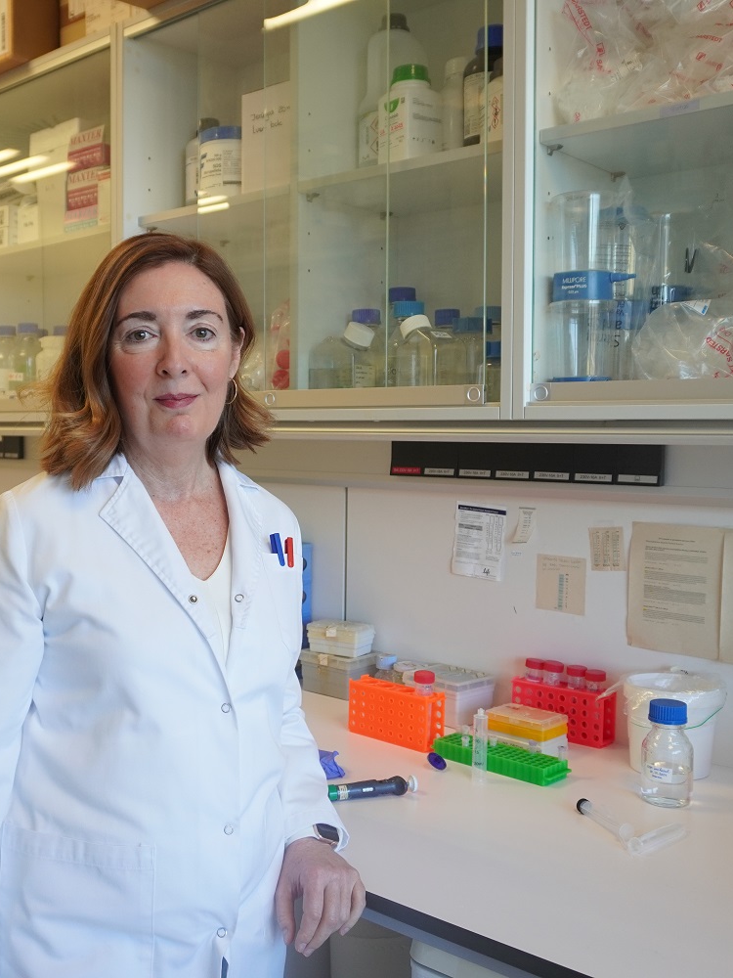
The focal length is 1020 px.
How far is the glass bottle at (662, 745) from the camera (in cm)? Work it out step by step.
Endpoints: (671, 698), (664, 807)
Real size ~ 16.0 cm
Size in pixels = sqrt((671 - 664)**2 + (807 - 698)**2) = 109 px
Depth = focal length * real size / size in pixels = 1020 * 16.0 / 109 = 149.7 cm
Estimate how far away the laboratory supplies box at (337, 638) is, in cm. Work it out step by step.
Endpoints: (307, 634), (373, 641)
Real size ~ 13.8 cm
Size in pixels = sqrt((373 - 307)**2 + (641 - 634)**2) = 66 px
Depth = focal length * real size / size in pixels = 1020 * 13.8 / 66 = 213.3 cm
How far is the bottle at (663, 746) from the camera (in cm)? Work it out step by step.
Endpoints: (672, 698), (664, 807)
Real size ~ 16.1 cm
Size in pixels = sqrt((672 - 664)**2 + (807 - 698)**2) = 109 px
Depth = focal length * real size / size in pixels = 1020 * 16.1 / 109 = 150.7 cm
